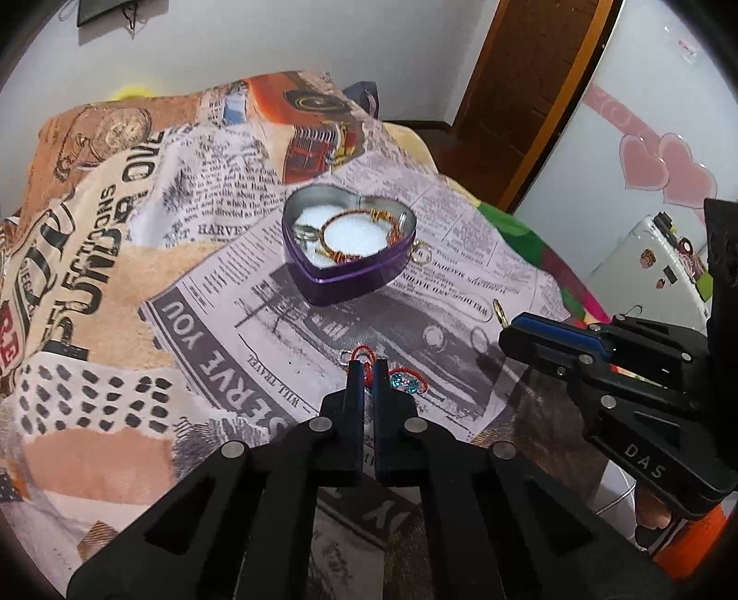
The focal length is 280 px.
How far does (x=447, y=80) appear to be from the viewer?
4.980 feet

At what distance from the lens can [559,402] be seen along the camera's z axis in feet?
0.509

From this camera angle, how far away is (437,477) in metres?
0.060

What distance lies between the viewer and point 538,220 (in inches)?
41.45

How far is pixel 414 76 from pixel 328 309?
1883 millimetres

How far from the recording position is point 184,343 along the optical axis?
151 millimetres

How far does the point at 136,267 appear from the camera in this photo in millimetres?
163

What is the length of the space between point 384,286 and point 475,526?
6.64 inches

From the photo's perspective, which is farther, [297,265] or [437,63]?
[437,63]

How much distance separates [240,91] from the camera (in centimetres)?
48.8

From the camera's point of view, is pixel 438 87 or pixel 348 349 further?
pixel 438 87

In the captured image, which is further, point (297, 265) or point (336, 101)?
point (336, 101)

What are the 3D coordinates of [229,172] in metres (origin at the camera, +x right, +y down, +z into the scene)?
(-0.136, -0.121, 0.232)

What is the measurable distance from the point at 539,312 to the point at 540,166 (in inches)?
42.52

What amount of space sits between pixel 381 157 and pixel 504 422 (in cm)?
30.8

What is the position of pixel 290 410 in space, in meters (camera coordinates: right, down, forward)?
(-0.042, 0.059, 0.136)

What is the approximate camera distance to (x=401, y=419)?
8.5 cm

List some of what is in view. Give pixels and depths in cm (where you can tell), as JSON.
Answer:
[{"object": "newsprint blanket", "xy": [208, 286], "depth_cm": 18.1}, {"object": "red beaded bracelet", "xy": [392, 376]}]
